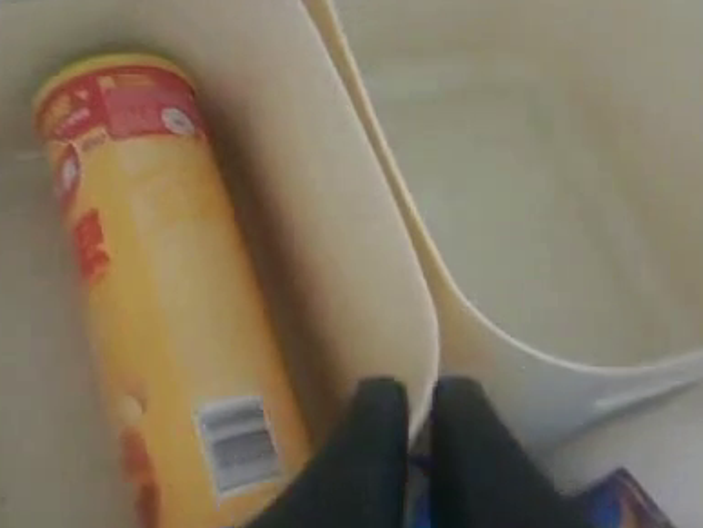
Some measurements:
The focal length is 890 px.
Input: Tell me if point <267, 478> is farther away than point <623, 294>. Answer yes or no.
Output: no
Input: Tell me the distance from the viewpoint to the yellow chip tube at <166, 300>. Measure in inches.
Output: 13.3 in
